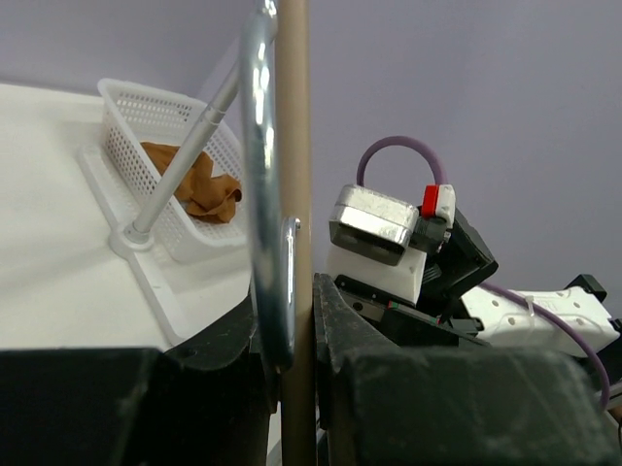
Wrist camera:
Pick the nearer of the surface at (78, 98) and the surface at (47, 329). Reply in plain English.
Closer: the surface at (47, 329)
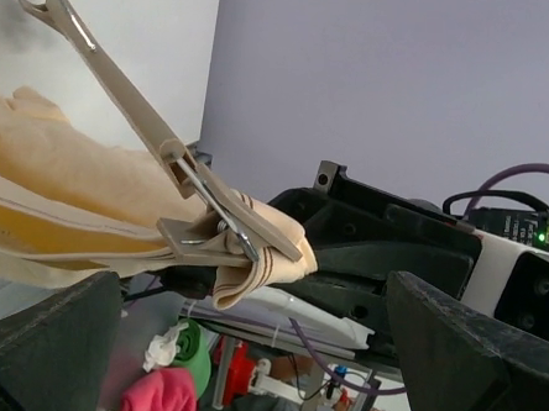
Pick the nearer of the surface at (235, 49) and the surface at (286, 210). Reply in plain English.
Closer: the surface at (286, 210)
